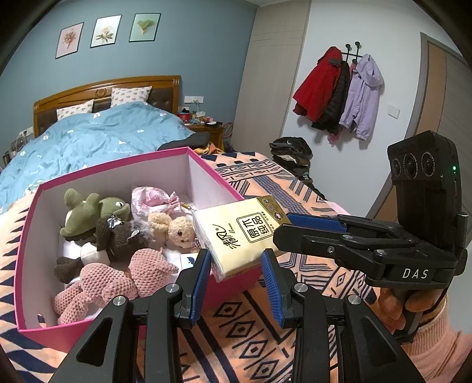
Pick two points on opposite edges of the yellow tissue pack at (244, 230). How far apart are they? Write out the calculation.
True size ~ 5.2 cm
Edges: (232, 202), (259, 265)
Size in the image = sqrt((259 - 232)**2 + (265 - 202)**2) = 69 px
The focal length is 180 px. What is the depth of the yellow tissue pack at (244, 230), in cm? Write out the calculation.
Distance = focal length * true size / size in the image = 180 * 5.2 / 69 = 13.6 cm
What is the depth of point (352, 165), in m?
1.236
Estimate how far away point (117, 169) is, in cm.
24.6
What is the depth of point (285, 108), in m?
1.617
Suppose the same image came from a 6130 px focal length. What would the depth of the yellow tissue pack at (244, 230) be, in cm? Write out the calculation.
Distance = focal length * true size / size in the image = 6130 * 5.2 / 69 = 462.0 cm
